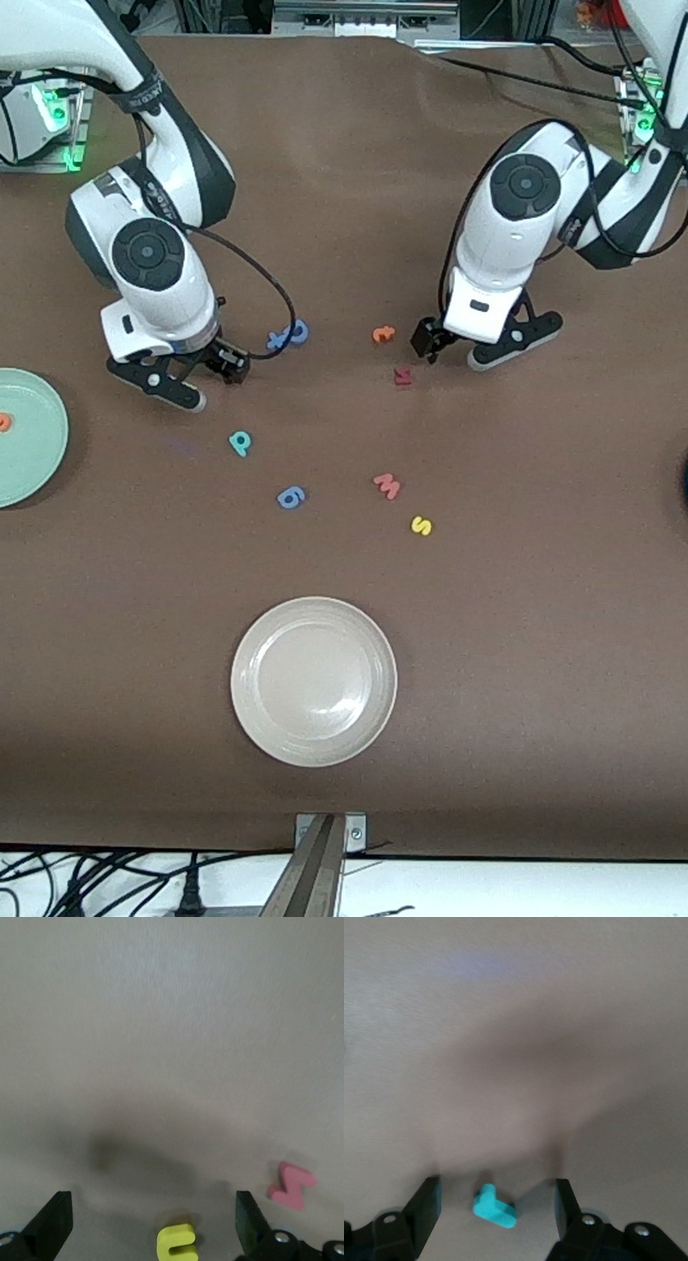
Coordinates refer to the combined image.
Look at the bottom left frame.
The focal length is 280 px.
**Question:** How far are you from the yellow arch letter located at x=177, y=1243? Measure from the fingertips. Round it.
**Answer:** I'd put it at 3 centimetres.

